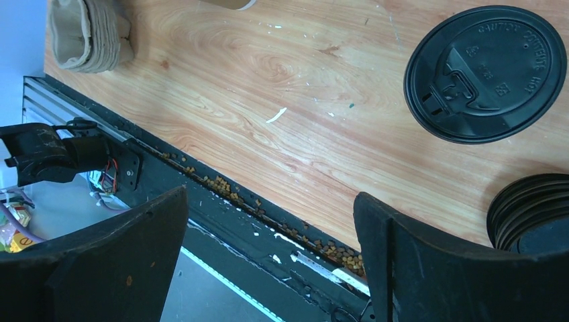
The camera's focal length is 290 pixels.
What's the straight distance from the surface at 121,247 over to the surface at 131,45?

481 mm

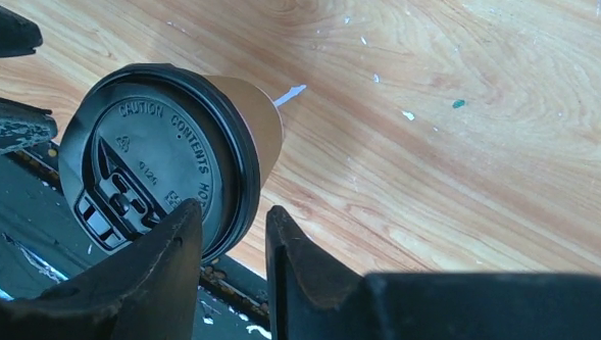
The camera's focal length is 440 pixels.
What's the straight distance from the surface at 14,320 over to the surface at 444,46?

229 mm

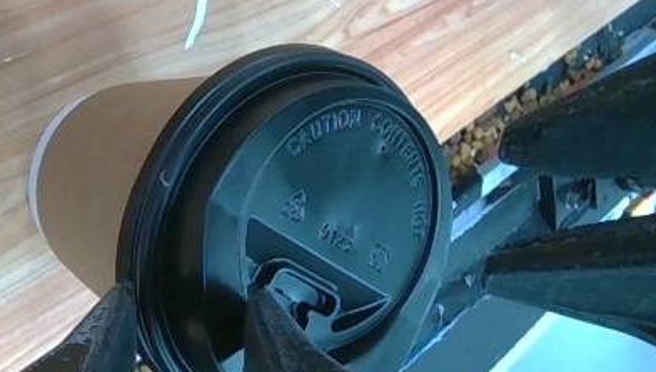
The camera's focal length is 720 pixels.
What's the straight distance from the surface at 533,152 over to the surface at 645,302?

39 mm

